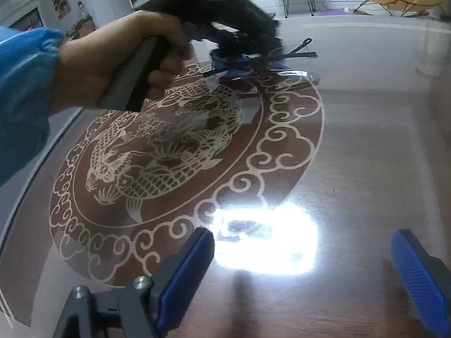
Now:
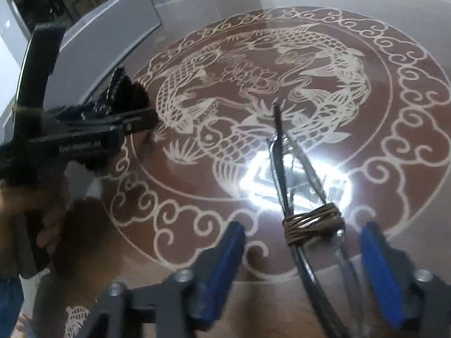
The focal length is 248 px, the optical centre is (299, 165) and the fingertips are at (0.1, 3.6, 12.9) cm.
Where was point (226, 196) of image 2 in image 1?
[133, 223]
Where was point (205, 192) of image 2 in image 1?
[119, 222]
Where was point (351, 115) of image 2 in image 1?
[225, 144]
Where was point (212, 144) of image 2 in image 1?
[126, 186]
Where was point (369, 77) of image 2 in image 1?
[244, 110]
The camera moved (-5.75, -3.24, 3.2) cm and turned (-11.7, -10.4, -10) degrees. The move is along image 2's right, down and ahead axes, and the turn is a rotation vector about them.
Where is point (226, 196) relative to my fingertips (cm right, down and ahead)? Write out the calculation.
Match in image 1: (133, 223)
Lens distortion: too large to triangulate
Depth by eye: about 16.3 cm
Right of the camera: about -5.0 cm
Down from the camera: about 2.2 cm
Offset = (right, down, depth) - fingertips = (-5.0, 2.2, 16.3) - (0.1, 3.6, 12.9) = (-5.1, -1.4, 3.4) cm
Would closing now pinch that exact spot? no
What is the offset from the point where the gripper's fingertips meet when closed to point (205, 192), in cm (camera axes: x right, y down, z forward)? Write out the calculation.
Match in image 1: (119, 222)
Lens distortion: too large to triangulate
Depth by eye: about 16.9 cm
Right of the camera: about -6.8 cm
Down from the camera: about 2.0 cm
Offset = (right, down, depth) - fingertips = (-6.8, 2.0, 16.9) - (0.1, 3.6, 12.9) = (-6.9, -1.6, 4.0) cm
Would closing now pinch that exact spot? no
